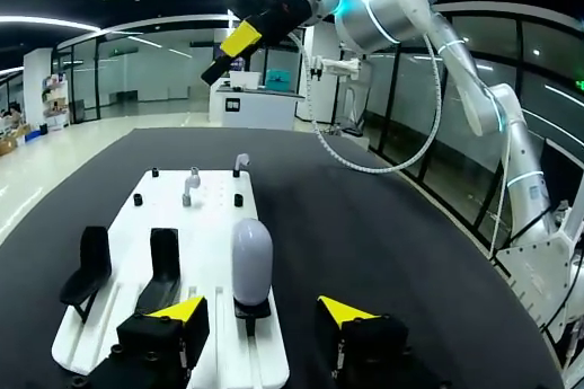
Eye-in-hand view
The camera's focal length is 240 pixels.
How wide is the case @ (x=251, y=258), so I know how far to open the claw? [cm]
2.1 cm.
In this picture, how far from the camera is the case @ (x=251, y=258)? [cm]
11.9 cm.
